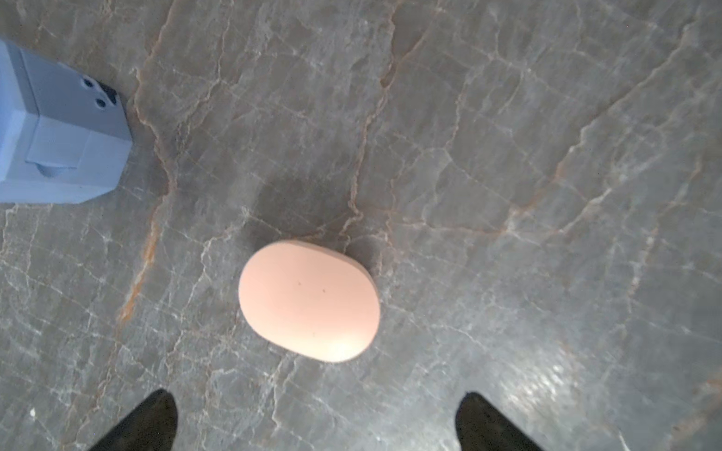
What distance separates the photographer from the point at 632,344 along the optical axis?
14.9 cm

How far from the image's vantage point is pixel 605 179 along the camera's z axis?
14.5 cm

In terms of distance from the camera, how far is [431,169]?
14.5 cm

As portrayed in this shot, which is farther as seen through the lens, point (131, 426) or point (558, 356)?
point (558, 356)

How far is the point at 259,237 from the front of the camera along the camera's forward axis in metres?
0.147

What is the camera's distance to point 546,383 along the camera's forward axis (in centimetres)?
15.0

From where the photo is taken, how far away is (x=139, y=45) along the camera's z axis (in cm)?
14.1

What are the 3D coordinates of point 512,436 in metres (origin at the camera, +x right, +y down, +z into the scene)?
(0.035, 0.047, 0.079)

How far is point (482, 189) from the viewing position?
146 mm

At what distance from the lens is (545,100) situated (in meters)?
0.144

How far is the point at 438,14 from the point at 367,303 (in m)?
0.120

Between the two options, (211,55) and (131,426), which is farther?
(211,55)

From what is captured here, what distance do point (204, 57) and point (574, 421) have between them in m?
0.231

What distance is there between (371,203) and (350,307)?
4.7 centimetres

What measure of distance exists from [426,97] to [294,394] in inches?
5.74

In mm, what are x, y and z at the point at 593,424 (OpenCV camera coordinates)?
(99, 82, 150)

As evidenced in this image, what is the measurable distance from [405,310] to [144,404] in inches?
4.21

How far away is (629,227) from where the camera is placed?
14.6 cm

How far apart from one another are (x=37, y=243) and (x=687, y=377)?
0.316 metres

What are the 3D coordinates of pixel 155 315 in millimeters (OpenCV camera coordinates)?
(-109, 44, 149)
